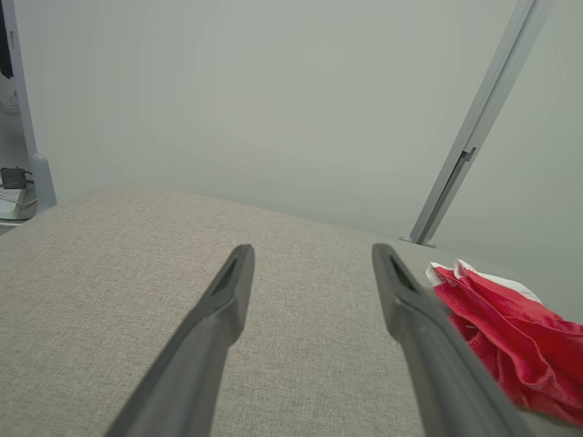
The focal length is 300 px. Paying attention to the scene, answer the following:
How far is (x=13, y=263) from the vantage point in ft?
0.961

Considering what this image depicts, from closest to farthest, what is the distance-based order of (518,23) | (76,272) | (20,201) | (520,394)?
(520,394) → (76,272) → (518,23) → (20,201)

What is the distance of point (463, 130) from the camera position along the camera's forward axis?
62.1cm

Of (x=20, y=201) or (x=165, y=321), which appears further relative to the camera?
(x=20, y=201)

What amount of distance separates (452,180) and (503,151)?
12.6cm

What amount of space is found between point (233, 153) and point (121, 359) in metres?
0.528

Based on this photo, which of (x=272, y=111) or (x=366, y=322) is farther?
(x=272, y=111)

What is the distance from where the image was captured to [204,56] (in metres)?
0.595

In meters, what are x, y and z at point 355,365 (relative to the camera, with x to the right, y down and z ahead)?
(0.053, 0.121, 0.245)

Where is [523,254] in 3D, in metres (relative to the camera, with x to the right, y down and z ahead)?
(0.627, 0.100, 0.754)

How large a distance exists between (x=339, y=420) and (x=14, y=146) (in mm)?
1355

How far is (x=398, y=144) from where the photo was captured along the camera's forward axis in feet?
2.125

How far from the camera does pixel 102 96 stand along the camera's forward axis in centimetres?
64.6

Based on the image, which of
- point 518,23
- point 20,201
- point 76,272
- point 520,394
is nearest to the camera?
point 520,394

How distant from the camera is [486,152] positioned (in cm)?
64.3

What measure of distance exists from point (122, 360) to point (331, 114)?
55.9 centimetres

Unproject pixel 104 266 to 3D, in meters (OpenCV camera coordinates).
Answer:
(-0.180, 0.046, 0.304)

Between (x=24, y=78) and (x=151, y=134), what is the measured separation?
0.895 ft

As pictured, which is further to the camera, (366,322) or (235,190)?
(235,190)

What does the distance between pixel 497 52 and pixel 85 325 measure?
2.510 ft

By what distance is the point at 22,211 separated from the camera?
41.26 inches

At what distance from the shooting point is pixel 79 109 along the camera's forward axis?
0.663m

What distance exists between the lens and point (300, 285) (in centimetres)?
31.8
